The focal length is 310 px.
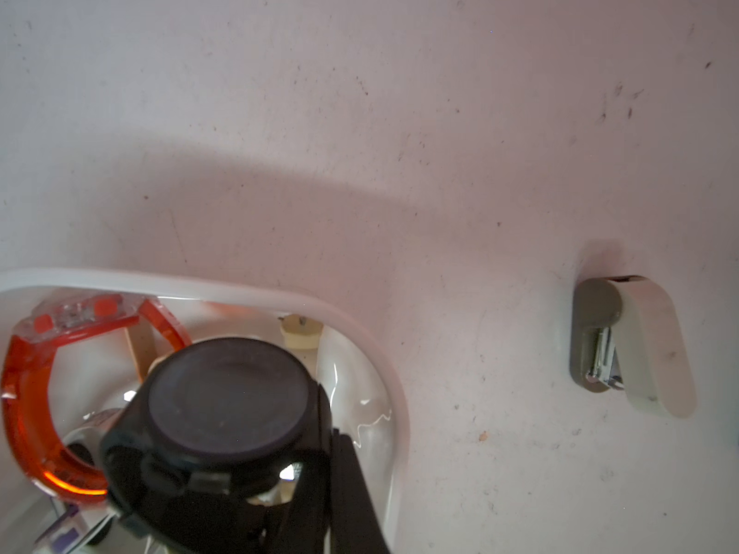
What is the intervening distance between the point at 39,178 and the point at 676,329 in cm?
31.0

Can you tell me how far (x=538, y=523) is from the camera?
0.700 feet

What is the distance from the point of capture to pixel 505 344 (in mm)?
191

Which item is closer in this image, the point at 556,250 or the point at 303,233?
the point at 303,233

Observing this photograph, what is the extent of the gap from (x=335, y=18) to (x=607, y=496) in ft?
1.023

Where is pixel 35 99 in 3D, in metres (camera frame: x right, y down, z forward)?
(-0.150, -0.075, 0.122)

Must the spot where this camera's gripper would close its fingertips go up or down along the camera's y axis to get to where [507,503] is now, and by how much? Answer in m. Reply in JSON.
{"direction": "down", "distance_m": 0.082}

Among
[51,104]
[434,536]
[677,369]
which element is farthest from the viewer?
[434,536]

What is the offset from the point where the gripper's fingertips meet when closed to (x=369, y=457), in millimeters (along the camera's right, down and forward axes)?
(10, 38, 70)

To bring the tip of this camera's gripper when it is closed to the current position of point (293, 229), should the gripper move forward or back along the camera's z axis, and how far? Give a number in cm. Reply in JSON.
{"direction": "forward", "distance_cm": 5.9}

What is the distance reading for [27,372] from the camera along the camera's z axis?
98 millimetres

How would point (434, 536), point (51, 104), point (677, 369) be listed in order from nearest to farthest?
point (51, 104)
point (677, 369)
point (434, 536)

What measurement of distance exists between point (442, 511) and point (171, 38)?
0.916 feet

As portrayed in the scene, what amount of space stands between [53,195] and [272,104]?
109 mm

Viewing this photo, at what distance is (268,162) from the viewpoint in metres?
0.148

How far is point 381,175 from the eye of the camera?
162 mm

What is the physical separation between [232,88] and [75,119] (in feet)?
0.236

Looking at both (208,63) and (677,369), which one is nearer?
(208,63)

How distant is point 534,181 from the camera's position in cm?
18.4

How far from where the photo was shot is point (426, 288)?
0.576ft

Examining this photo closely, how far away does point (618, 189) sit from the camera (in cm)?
19.6

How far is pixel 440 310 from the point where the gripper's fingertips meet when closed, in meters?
0.103

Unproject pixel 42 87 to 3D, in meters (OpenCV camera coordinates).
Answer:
(-0.146, -0.079, 0.122)

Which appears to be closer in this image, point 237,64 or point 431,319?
point 237,64

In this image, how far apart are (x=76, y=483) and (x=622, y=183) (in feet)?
0.970

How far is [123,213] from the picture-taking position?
0.135 m

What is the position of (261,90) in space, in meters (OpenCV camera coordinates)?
(-0.053, -0.084, 0.144)
